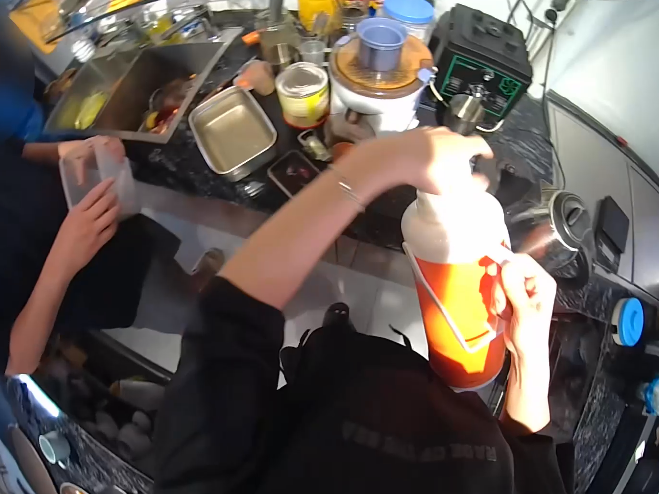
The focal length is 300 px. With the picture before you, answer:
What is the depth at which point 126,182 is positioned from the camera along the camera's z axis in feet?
1.619

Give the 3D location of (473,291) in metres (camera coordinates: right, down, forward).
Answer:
(0.165, 0.050, 0.307)

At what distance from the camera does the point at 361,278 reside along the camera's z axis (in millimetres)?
1398

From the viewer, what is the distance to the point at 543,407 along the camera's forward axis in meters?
0.252

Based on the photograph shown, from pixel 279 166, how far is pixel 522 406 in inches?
22.96

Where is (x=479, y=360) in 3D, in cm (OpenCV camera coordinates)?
(22.4, 16.6, 37.5)

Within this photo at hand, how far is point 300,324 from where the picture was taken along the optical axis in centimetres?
133.6

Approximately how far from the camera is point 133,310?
59.2cm

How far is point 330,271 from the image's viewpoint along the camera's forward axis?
143.2cm

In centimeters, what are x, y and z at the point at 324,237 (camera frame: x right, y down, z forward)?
(-0.4, -0.8, 24.2)

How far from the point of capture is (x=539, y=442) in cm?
23.0

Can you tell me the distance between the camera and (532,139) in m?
0.606

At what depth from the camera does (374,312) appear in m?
1.385
